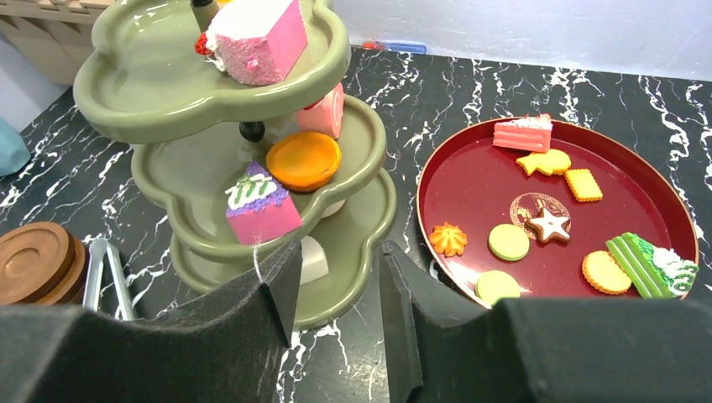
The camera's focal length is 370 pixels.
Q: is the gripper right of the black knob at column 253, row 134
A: Yes
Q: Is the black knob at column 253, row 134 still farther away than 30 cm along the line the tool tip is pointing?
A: No
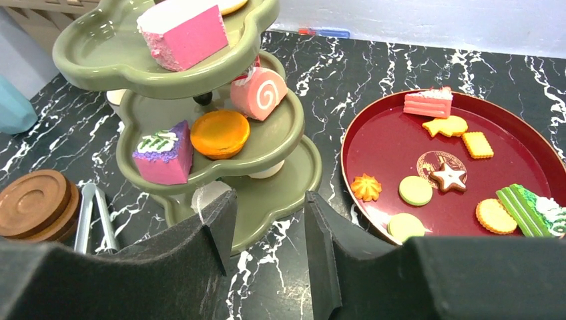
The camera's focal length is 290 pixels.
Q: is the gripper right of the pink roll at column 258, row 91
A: Yes
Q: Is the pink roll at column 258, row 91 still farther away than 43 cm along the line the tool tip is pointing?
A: No
